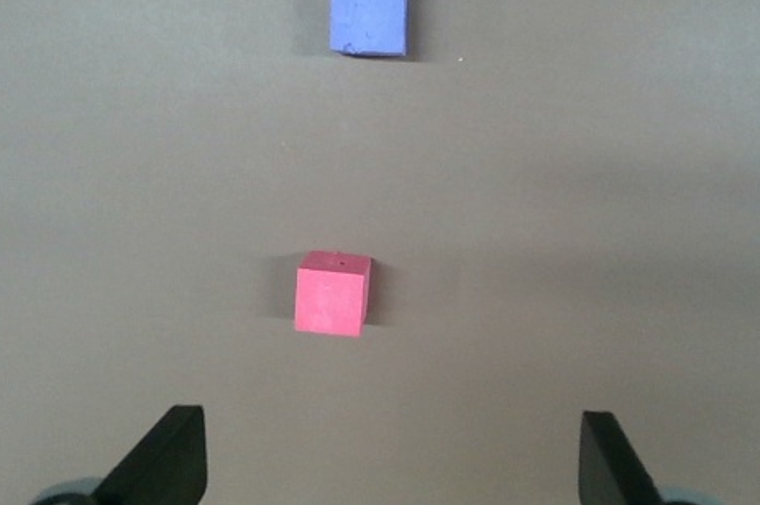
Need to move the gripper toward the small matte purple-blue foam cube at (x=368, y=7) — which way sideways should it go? Left
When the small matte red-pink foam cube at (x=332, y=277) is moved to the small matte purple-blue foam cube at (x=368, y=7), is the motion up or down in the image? Up
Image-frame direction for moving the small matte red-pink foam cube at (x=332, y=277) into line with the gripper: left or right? Right
